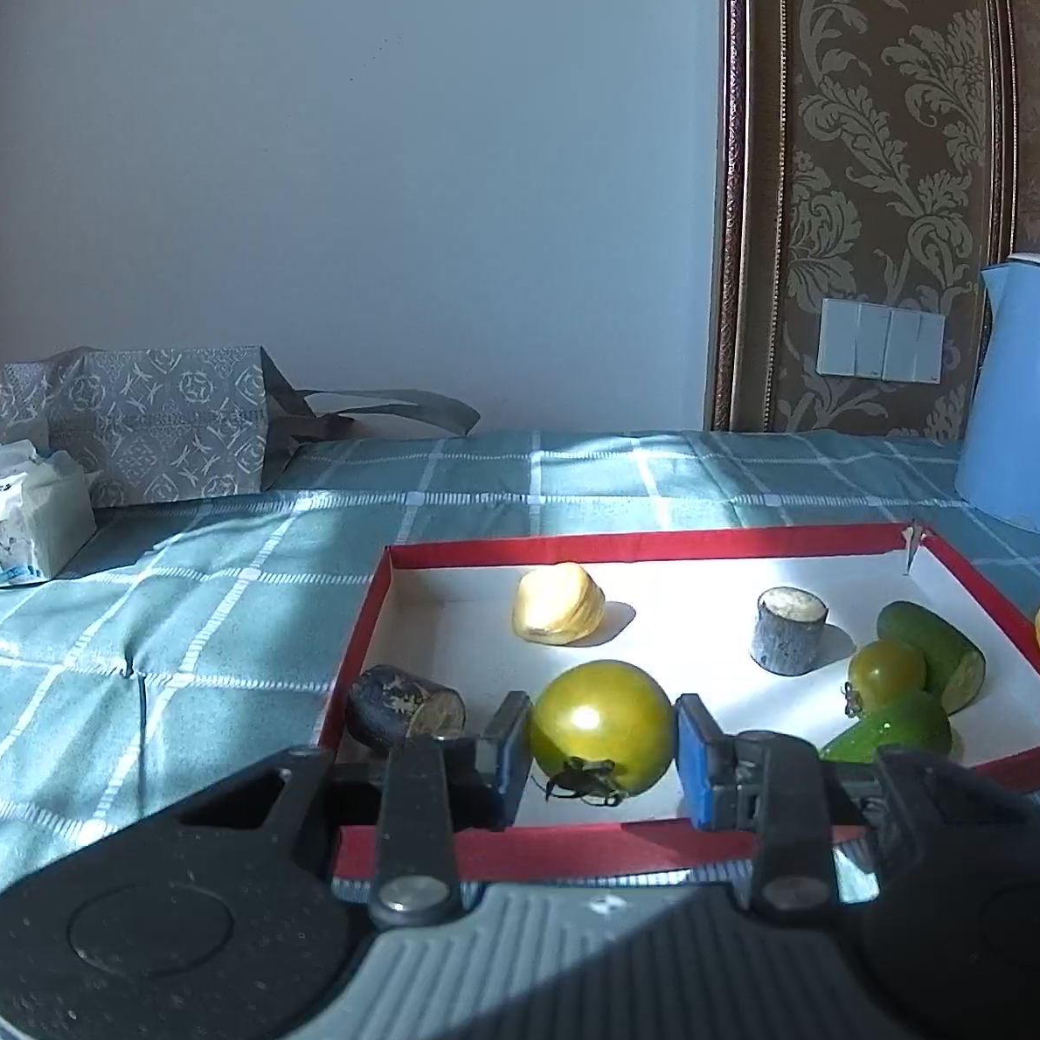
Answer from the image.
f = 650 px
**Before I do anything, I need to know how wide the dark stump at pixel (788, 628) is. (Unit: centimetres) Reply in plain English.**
The width across the dark stump at pixel (788, 628) works out to 3.3 cm.

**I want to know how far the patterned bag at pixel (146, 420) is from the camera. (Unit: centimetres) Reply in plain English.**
The patterned bag at pixel (146, 420) has a depth from the camera of 43.0 cm.

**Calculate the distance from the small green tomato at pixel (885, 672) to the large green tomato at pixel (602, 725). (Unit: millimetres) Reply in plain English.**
The distance separating the small green tomato at pixel (885, 672) and the large green tomato at pixel (602, 725) is roughly 174 mm.

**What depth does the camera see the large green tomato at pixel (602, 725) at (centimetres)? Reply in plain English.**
The depth of the large green tomato at pixel (602, 725) is 12.9 cm.

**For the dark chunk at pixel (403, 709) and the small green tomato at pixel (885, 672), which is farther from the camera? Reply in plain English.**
Between the dark chunk at pixel (403, 709) and the small green tomato at pixel (885, 672), the object deeper in the scene is the small green tomato.

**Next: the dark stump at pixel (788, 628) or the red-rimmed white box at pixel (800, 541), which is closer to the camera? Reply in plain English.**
Of the dark stump at pixel (788, 628) and the red-rimmed white box at pixel (800, 541), the shallower in depth is the dark stump.

